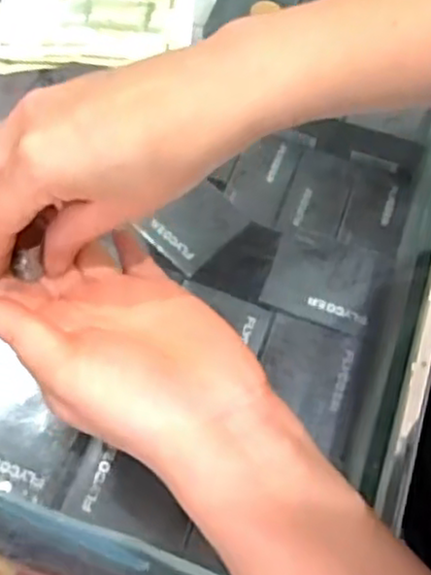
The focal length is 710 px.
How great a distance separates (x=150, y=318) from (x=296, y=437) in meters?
0.08

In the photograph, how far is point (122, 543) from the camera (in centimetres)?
34.3

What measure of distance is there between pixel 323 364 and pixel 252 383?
158 mm

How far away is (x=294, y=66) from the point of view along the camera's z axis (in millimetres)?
273

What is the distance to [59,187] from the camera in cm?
27.0

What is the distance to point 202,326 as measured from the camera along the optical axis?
12.03 inches

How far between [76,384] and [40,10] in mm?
297

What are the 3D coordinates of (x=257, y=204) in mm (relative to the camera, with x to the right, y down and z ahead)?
(31, -61, 509)

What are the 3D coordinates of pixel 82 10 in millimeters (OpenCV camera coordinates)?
(-89, -185, 456)

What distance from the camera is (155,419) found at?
268mm

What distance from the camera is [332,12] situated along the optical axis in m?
0.29

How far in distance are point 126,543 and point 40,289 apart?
12.4 cm

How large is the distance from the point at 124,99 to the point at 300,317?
22.2cm

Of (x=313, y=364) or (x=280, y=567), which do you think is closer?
(x=280, y=567)

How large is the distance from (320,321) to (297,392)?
0.05m

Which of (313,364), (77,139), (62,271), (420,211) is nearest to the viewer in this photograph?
(77,139)

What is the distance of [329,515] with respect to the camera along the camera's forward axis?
0.28 m

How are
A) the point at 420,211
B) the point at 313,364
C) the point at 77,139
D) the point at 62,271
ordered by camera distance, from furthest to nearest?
the point at 420,211
the point at 313,364
the point at 62,271
the point at 77,139

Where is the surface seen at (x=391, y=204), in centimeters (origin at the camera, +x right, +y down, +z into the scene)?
(13.2, -6.2, 52.0)

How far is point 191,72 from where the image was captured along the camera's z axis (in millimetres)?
272

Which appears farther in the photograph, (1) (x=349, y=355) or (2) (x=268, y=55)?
(1) (x=349, y=355)

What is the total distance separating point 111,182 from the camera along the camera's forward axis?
0.893 ft

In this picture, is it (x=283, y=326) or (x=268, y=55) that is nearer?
(x=268, y=55)
